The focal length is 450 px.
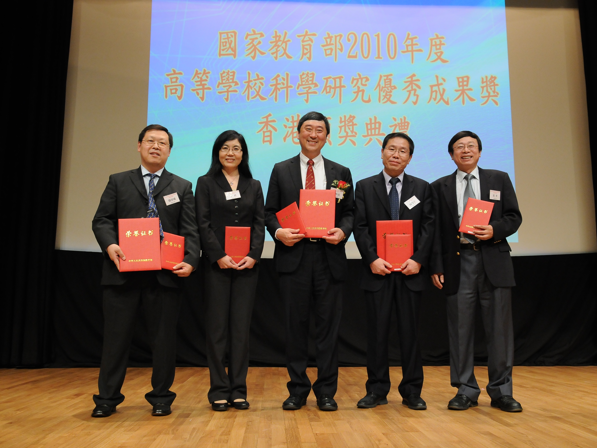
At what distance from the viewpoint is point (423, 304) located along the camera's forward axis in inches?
175

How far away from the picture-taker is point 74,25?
15.0 ft

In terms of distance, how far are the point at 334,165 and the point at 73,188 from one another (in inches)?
115

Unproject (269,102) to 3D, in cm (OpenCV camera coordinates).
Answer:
(-28, -116, 434)

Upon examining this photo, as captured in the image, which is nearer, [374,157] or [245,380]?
[245,380]

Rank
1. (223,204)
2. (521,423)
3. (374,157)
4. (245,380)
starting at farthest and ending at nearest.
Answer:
(374,157) > (245,380) > (223,204) > (521,423)

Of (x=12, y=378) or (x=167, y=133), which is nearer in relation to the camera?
(x=167, y=133)

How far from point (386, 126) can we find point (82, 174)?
297cm

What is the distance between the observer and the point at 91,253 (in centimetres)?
435

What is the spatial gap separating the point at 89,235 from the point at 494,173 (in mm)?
3650

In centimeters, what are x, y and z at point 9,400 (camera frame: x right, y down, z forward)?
(-176, 107, 278)

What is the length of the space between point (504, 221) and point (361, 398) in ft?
4.65

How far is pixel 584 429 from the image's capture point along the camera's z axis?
2.10 meters

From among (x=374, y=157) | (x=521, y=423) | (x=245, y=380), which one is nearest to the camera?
(x=521, y=423)

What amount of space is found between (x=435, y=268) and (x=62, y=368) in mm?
3496

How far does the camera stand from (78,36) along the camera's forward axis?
15.0 ft

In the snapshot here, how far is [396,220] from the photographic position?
8.91 feet

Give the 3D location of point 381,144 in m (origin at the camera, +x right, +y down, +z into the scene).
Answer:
(0.73, -0.70, 3.96)

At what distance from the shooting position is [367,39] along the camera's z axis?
4.40 m

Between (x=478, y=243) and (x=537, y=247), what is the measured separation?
2.31 m

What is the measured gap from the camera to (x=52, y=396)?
2.95m

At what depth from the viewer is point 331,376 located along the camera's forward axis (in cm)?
257
